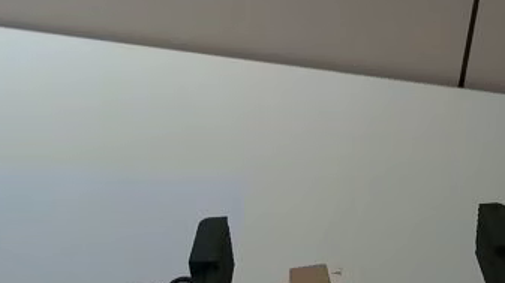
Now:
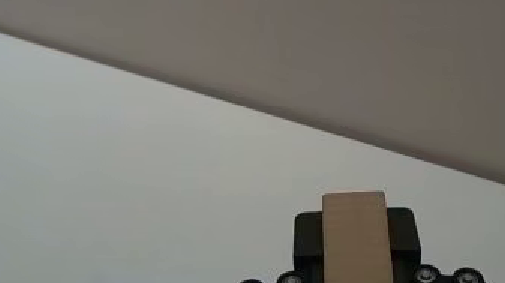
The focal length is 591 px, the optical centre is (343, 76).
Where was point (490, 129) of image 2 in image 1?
[292, 27]
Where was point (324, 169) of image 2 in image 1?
[152, 77]
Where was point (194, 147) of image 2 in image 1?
[31, 73]
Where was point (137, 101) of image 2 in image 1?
out of view
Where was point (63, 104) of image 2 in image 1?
out of view
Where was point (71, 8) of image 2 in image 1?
out of view
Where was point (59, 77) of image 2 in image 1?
out of view
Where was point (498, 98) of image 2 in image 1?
out of view
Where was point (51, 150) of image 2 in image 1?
out of view
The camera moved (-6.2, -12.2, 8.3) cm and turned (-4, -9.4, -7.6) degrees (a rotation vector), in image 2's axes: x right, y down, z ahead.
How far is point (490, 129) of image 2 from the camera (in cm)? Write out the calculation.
In image 1: (292, 27)
Lens distortion: small
With the camera's turn undone = (292, 27) rotated by (4, 9.4, 7.6) degrees = (399, -15)
Shift in y = -15 - 129 = -144 px
Pixels from centre = -15 - 76 = -91 px
Depth = (focal length * move down - pixels from centre * move ahead) / shift = (591 * (-12.2) - (-91) * 8.3) / (-144) = (-7210.2 - (-755.3)) / (-144) = -6454.9 / (-144) = 44.8 cm
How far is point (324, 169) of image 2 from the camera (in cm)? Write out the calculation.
In image 1: (152, 77)
Lens distortion: small
With the camera's turn undone = (152, 77) rotated by (4, 9.4, 7.6) degrees = (258, 18)
Shift in y = 18 - 169 = -151 px
Pixels from centre = 18 - 76 = -58 px
Depth = (focal length * move down - pixels from centre * move ahead) / shift = (591 * (-12.2) - (-58) * 8.3) / (-151) = (-7210.2 - (-481.4)) / (-151) = -6728.8 / (-151) = 44.6 cm
